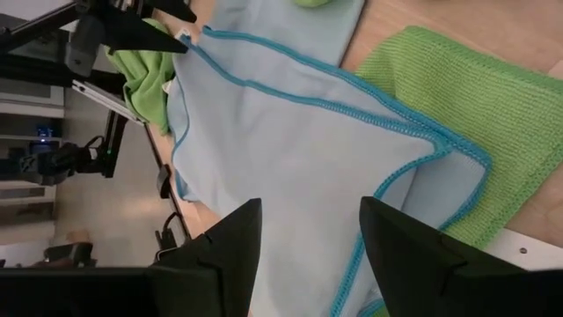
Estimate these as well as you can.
Input: Please compute the straight-line distance between the spot at pixel (44, 165) and the lime green towel @ (440, 97).
Output: 78.0 cm
Input: I'm trying to tell which is farther from the camera, the spot at pixel (198, 77) or the spot at pixel (453, 70).
Output: the spot at pixel (198, 77)
Input: Which is the far one, the lime green towel @ (440, 97) or the spot at pixel (260, 32)?
Output: the spot at pixel (260, 32)
Input: What's the length of the vector from the spot at pixel (260, 32) to the spot at pixel (325, 254)?
Output: 22.1 cm
